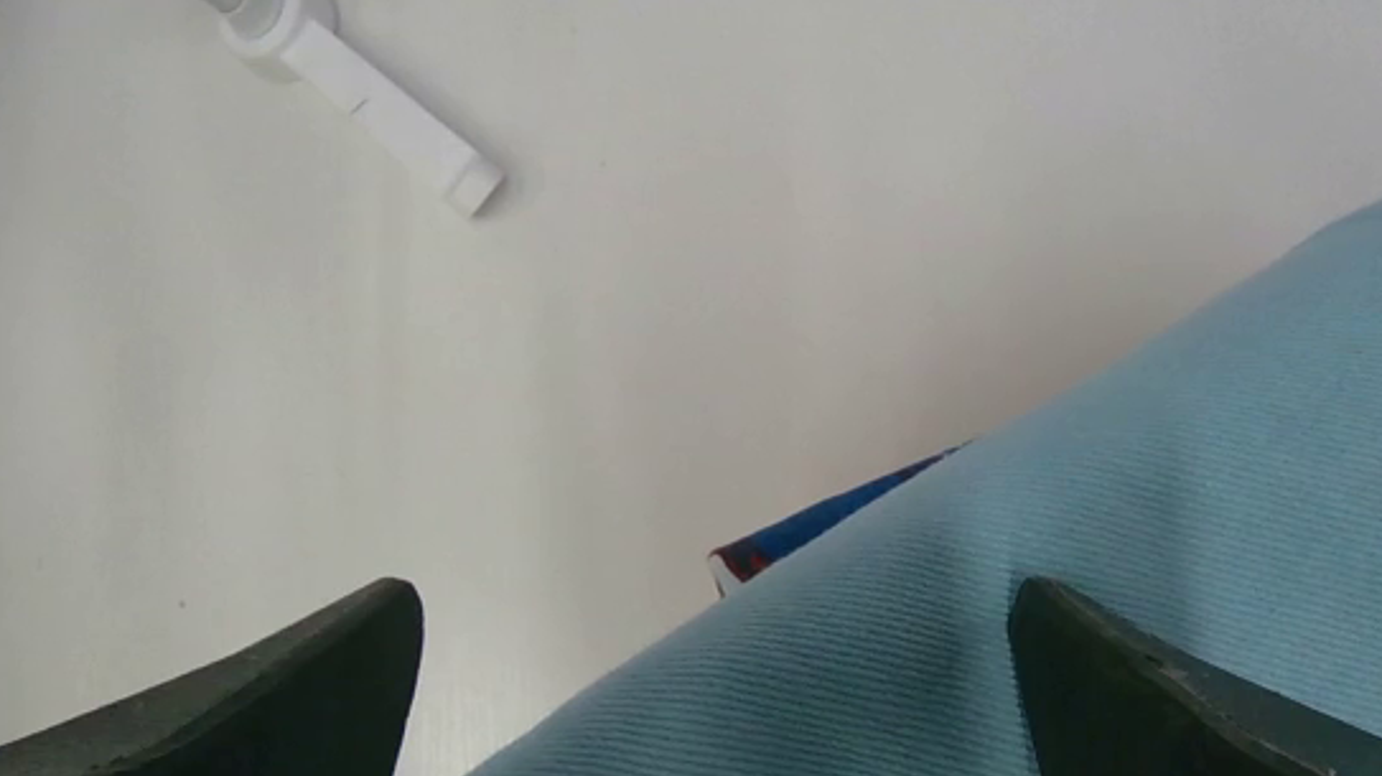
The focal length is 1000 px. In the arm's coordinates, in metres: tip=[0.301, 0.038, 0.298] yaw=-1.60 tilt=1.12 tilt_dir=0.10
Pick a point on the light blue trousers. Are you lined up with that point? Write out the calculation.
Light blue trousers: pixel (932, 774)
Going straight down, the gripper lands at: (730, 604)
Offset right in the image ≈ 0.031 m
Offset up in the image ≈ -0.025 m
Image right, in the arm's axes = (cos(yaw), sin(yaw)) = (cos(-1.60), sin(-1.60)) = (-0.029, -1.000)
Image up, in the arm's axes = (-sin(yaw), cos(yaw)) = (1.000, -0.029)
Move = offset right × image right + offset up × image up = 0.031 × (-0.029, -1.000) + (-0.025) × (1.000, -0.029) = (-0.026, -0.030) m
Goal = tip + move = (0.301, 0.038) + (-0.026, -0.030) = (0.275, 0.008) m
Distance to move = √((-0.026)² + (-0.030)²) = 0.040 m
Lined up (within 0.02 m)? 0.040 ≥ 0.02, so no
